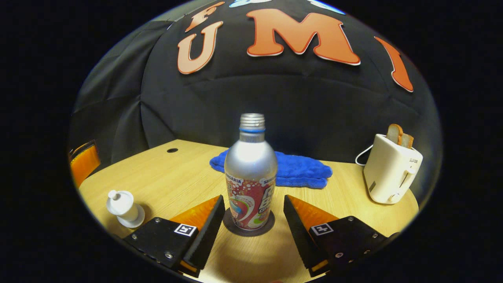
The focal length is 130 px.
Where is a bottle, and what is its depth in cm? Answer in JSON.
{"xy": [250, 165], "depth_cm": 11.0}
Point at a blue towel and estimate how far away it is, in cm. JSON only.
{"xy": [294, 177], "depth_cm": 30.1}
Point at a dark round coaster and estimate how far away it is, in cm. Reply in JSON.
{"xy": [248, 233], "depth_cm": 15.7}
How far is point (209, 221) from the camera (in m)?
0.084
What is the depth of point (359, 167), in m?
0.344
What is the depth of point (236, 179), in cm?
11.6
